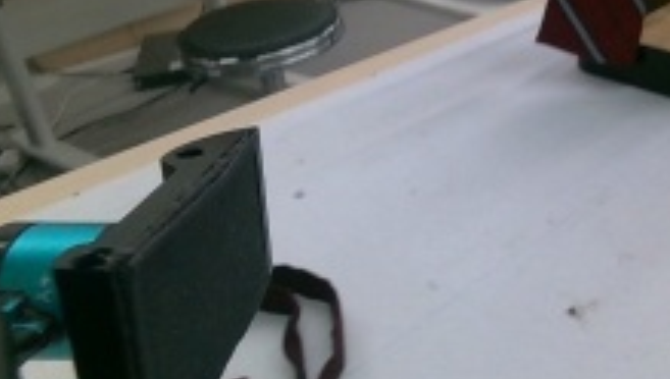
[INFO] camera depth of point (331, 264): 0.3 m
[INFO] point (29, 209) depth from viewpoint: 0.4 m
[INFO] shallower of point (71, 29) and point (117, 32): Point (71, 29)
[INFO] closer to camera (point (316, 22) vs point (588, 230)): Point (588, 230)
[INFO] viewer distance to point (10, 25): 1.7 m
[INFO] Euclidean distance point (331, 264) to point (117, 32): 2.4 m
